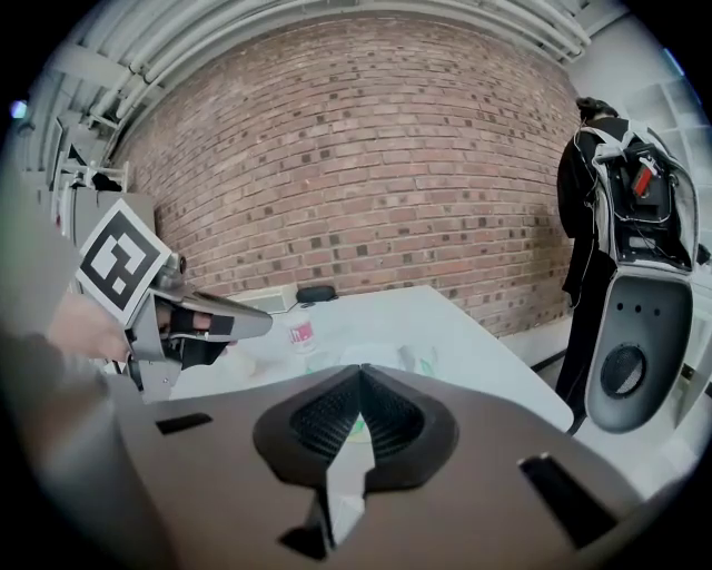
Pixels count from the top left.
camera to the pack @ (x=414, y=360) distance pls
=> Approx. 7.7 in.
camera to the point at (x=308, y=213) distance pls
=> Approx. 24.5 in.
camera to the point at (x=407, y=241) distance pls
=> Approx. 25.1 in.
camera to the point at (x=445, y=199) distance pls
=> Approx. 23.3 in.
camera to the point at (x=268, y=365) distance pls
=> Approx. 11.3 in.
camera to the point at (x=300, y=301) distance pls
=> Approx. 25.7 in.
